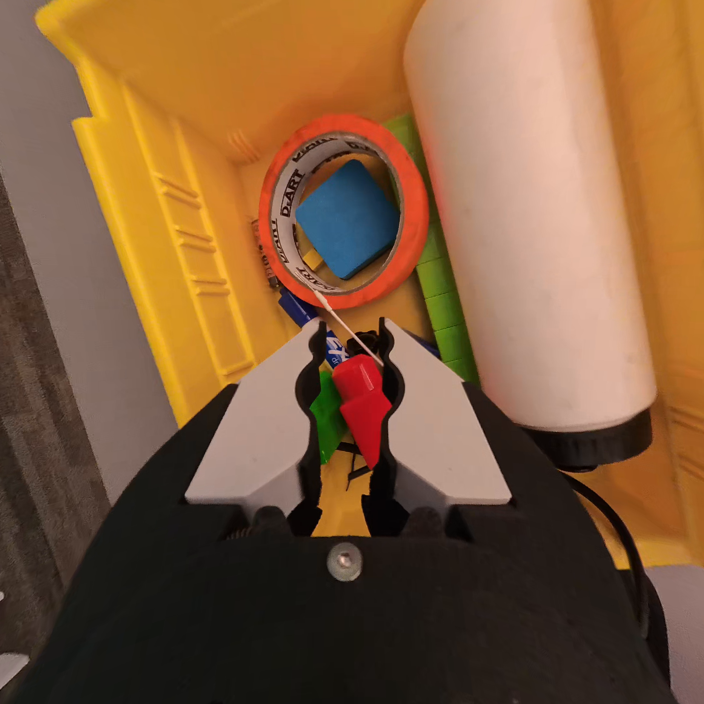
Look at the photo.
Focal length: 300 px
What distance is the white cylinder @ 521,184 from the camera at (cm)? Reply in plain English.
Looks like 11.5 cm.
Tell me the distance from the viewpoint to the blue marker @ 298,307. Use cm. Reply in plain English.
About 19.6 cm.
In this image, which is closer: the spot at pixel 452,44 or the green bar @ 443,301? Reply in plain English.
The spot at pixel 452,44.
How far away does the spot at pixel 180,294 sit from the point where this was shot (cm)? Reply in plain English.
Roughly 13.6 cm from the viewpoint.
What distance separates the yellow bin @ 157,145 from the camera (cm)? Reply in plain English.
Close to 14.1 cm.
